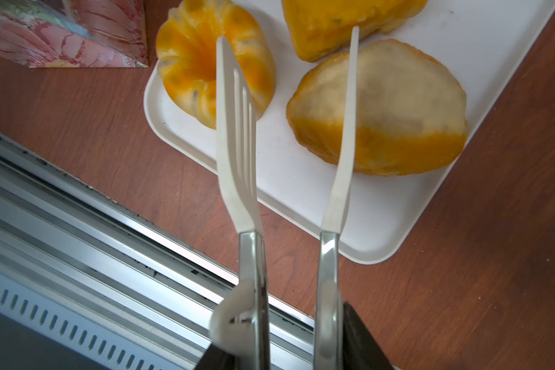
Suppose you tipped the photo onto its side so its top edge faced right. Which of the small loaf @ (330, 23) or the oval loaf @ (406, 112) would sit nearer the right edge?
the small loaf
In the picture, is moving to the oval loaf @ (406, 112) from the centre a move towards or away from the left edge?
away from
